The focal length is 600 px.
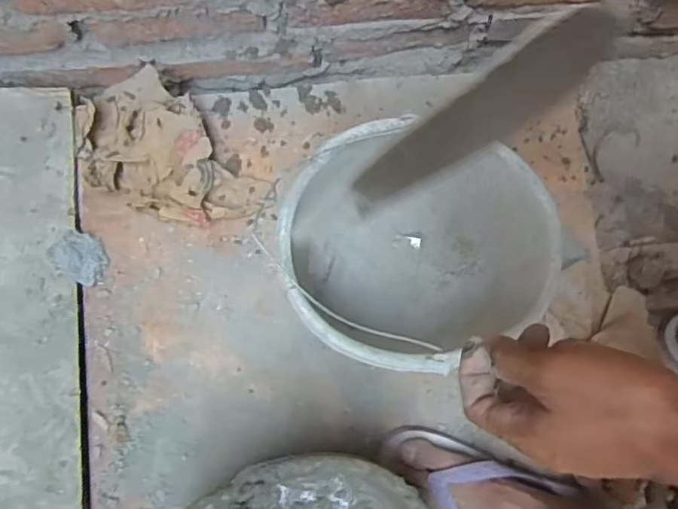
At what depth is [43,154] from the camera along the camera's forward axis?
27.15 inches

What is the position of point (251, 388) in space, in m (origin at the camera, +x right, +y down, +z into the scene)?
(-0.098, 0.149, 0.664)

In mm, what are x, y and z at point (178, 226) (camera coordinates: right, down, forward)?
(-185, -32, 686)

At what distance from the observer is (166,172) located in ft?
2.188

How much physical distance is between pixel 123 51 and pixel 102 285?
0.980 ft

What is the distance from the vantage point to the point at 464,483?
60.7 cm

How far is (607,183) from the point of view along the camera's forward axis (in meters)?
0.855

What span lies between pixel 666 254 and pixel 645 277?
0.040m

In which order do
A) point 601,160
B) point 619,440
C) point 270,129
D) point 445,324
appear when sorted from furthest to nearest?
point 601,160
point 270,129
point 445,324
point 619,440

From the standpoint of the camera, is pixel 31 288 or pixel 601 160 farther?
pixel 601 160

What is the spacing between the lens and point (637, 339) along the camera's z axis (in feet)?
2.199

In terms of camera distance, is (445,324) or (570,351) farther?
(445,324)

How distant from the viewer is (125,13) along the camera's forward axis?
0.669 metres

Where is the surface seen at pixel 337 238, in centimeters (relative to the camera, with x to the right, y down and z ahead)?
(-0.2, -1.8, 65.1)

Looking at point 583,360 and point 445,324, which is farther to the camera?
point 445,324

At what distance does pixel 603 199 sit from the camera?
852 mm

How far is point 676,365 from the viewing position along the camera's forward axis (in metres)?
0.805

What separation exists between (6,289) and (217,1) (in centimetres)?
39.2

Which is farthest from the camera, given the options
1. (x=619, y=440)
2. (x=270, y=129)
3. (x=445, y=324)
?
(x=270, y=129)

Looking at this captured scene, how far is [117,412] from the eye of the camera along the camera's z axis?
651mm

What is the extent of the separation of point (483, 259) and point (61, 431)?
1.569 feet

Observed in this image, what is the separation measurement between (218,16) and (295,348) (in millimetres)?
393

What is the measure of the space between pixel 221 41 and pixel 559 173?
0.445 metres
